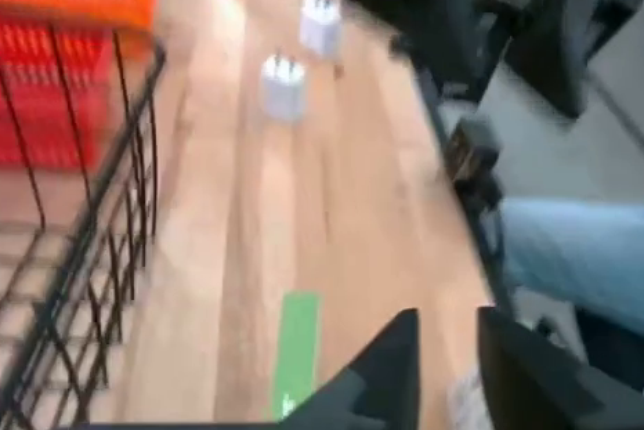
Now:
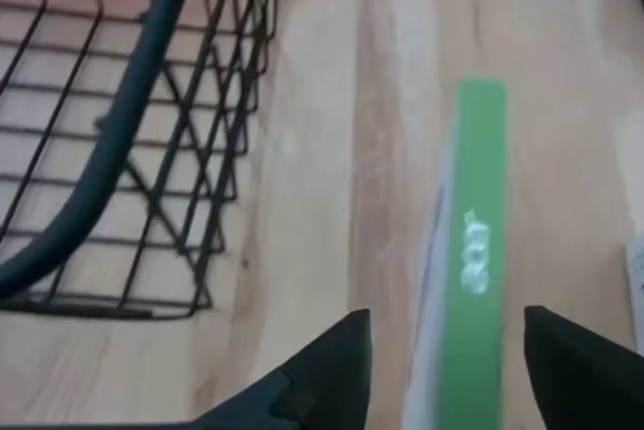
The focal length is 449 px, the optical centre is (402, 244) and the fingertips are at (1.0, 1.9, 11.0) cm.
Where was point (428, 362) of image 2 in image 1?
out of view
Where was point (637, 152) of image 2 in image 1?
[454, 311]
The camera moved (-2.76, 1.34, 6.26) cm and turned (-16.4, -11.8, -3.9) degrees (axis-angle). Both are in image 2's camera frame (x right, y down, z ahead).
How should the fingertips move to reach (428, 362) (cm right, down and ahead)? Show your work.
Match in image 1: out of view, so can't triangulate
Estimated depth ≈ 11.0 cm
Right of the camera = (x - centre x) * depth / focal length = (428 - 402) * 11.0 / 449 = 0.6 cm
Down from the camera = (y - centre y) * depth / focal length = (362 - 244) * 11.0 / 449 = 2.9 cm
Offset = (right, down, depth) - fingertips = (0.6, 2.9, 11.0) - (1.0, 1.9, 11.0) = (-0.4, 1.0, 0.0) cm
Would the fingertips close on that exact spot? yes
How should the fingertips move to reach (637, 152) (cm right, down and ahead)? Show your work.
Match in image 1: (454, 311)
Lens distortion: small
Corrected for the turn = (454, 311) rotated by (16.4, 11.8, 3.9) degrees = (551, 188)
Disparity in x = 551 - 637 = -86 px
Pixels from centre = 551 - 402 = 149 px
Depth = (focal length * move right - pixels from centre * move ahead) / disparity = (449 * (-2.76) - 149 * 6.26) / (-86) = (-1239.24 - 932.74) / (-86) = -2171.98 / (-86) = 25.3 cm
Right of the camera = (x - centre x) * depth / focal length = (637 - 402) * 25.3 / 449 = 13.2 cm
Down from the camera = (y - centre y) * depth / focal length = (152 - 244) * 25.3 / 449 = -5.2 cm
Offset = (right, down, depth) - fingertips = (13.2, -5.2, 25.3) - (1.0, 1.9, 11.0) = (12.2, -7.1, 14.3) cm
Would the fingertips close on that exact spot? no
